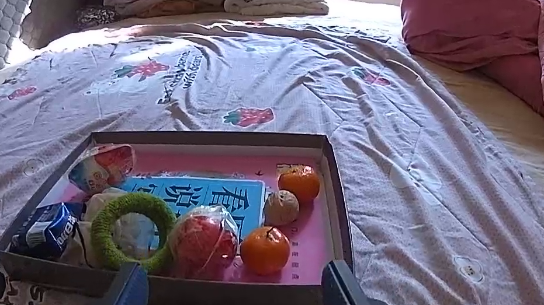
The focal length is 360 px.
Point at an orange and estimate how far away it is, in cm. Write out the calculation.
Location: (264, 250)
Edges: (249, 269), (282, 232)
Span in pixels = sqrt((282 - 249)^2 + (269 - 232)^2) = 50 px
Real span: about 3.8 cm
Depth = focal length * real span / span in pixels = 360 * 3.8 / 50 = 27.4 cm
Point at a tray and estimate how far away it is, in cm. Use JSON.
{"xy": [320, 237], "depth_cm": 30.9}
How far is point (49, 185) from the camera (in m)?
0.36
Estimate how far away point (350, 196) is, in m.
0.36
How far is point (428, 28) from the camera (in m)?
0.74
